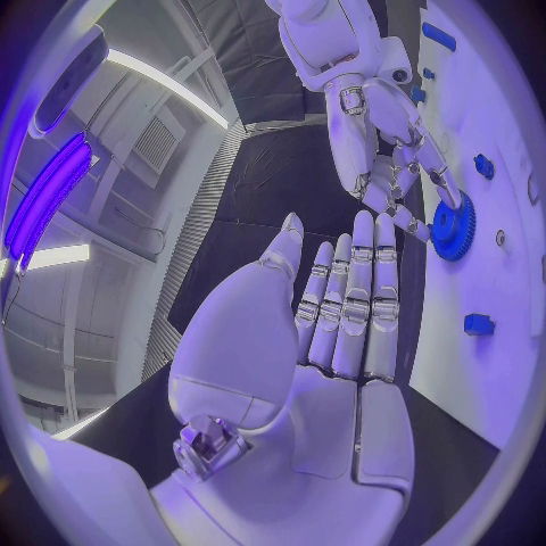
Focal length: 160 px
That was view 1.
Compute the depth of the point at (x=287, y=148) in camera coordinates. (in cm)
Maybe 102 centimetres.
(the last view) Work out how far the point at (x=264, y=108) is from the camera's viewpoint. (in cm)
Its depth is about 100 centimetres.
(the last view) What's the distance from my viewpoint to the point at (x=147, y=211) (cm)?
Depth: 145 centimetres.
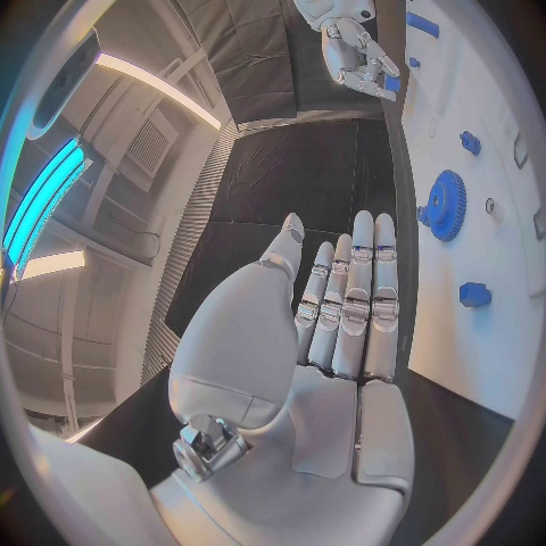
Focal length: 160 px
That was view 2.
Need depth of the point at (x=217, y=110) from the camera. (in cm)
About 168 centimetres from the camera.
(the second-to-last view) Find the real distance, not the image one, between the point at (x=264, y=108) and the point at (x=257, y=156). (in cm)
Around 34 centimetres.
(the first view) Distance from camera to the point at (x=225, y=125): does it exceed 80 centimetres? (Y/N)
Y
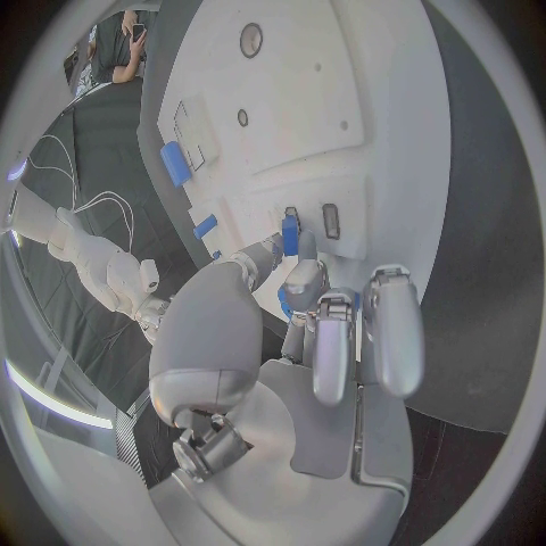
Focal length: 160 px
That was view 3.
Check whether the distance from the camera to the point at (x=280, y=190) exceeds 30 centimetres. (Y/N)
N
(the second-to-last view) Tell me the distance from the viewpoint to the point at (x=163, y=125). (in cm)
About 127 centimetres from the camera.
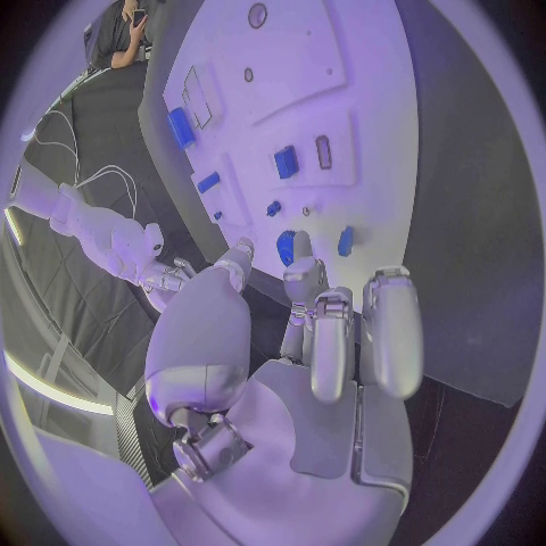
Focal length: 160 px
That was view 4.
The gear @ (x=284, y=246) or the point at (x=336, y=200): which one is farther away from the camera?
My answer is the gear @ (x=284, y=246).
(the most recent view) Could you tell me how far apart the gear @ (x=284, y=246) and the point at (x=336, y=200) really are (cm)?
About 10 centimetres.
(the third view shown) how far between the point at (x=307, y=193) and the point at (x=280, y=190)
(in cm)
I get 3 centimetres.
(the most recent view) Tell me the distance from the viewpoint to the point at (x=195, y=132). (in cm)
Depth: 21 centimetres.
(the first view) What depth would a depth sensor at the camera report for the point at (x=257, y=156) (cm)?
Close to 115 centimetres.
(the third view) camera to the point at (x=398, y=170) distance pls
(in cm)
The point at (x=398, y=170) sits about 6 centimetres away.
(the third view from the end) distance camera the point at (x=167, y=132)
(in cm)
It's about 135 centimetres away.
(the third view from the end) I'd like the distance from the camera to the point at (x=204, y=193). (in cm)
It's 135 centimetres away.
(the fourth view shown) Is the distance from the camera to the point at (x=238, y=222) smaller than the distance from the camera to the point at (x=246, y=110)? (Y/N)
N
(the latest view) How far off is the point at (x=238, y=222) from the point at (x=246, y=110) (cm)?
I get 16 centimetres.
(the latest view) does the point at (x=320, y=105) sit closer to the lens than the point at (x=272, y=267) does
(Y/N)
Y
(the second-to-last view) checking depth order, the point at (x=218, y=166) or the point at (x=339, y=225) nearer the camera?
The point at (x=339, y=225) is in front.
